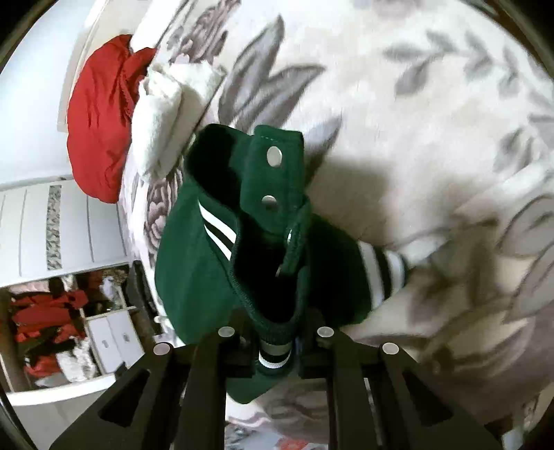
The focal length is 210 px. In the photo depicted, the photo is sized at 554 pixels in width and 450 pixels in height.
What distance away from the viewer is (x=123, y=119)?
0.659 meters

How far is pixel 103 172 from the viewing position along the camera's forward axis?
76.1 centimetres

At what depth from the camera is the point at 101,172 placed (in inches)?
29.88

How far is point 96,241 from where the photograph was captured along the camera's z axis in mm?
1293

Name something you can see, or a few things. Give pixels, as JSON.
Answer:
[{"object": "floral blanket", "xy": [432, 114]}, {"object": "green jacket", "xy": [207, 262]}]

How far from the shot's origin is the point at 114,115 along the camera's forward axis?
634 millimetres

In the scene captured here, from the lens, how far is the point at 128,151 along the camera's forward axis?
0.743m
